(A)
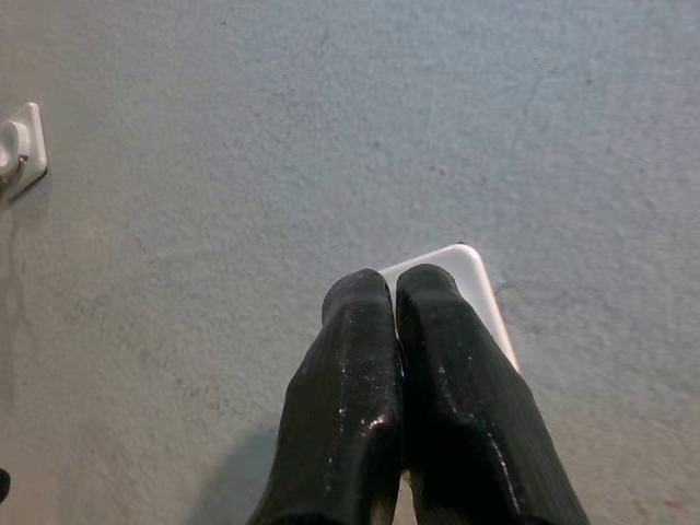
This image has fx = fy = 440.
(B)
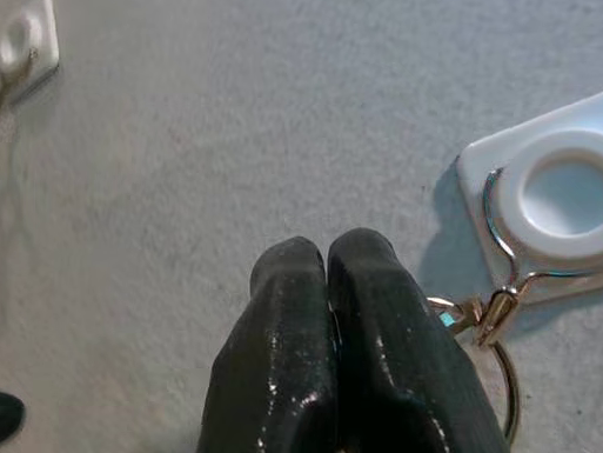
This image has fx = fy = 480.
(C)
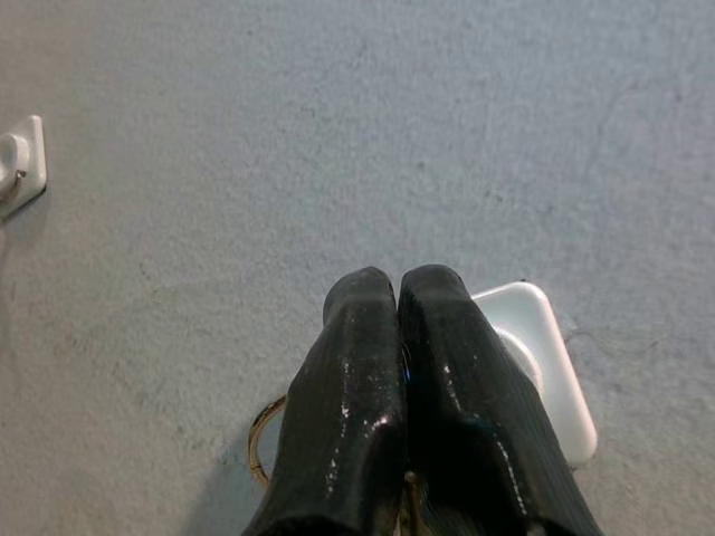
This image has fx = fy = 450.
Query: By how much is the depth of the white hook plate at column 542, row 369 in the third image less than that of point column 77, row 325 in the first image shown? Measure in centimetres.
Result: 11.9 centimeters
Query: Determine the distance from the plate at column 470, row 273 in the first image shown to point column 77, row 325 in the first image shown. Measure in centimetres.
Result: 20.2 centimeters
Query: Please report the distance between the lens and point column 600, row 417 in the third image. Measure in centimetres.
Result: 10.0 centimeters
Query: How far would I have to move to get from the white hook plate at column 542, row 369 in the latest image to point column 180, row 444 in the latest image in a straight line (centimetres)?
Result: 12.9 centimeters
